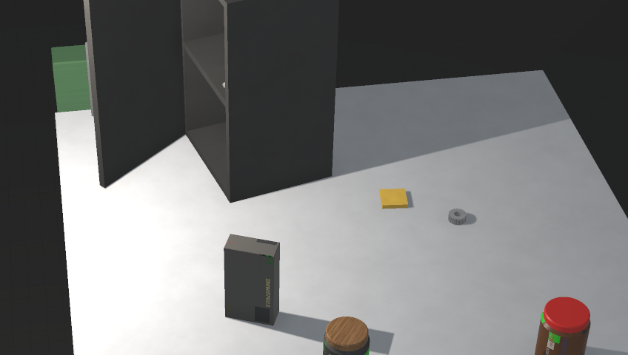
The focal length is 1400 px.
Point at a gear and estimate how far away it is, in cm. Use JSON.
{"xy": [457, 217], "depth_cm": 266.2}
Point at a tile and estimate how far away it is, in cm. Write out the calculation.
Pixel: (393, 198)
Edge pixels: (381, 198), (406, 198)
Apparent size = 406 - 381 = 25 px
Physical size ≈ 5.0 cm
Depth = focal length × physical size / apparent size = 1400 × 5.0 / 25 = 280.0 cm
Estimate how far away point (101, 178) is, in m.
2.71
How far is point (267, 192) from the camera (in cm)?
272.6
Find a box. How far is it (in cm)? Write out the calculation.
Pixel: (252, 279)
Edge pixels: (224, 279), (278, 280)
Apparent size = √((278 - 224)² + (280 - 279)²) = 54 px
Physical size ≈ 9.3 cm
Depth = focal length × physical size / apparent size = 1400 × 9.3 / 54 = 241.1 cm
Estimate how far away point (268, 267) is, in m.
2.35
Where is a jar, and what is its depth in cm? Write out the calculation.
Pixel: (563, 328)
Edge pixels: (540, 324), (588, 332)
Apparent size = √((588 - 540)² + (332 - 324)²) = 49 px
Physical size ≈ 7.9 cm
Depth = focal length × physical size / apparent size = 1400 × 7.9 / 49 = 225.7 cm
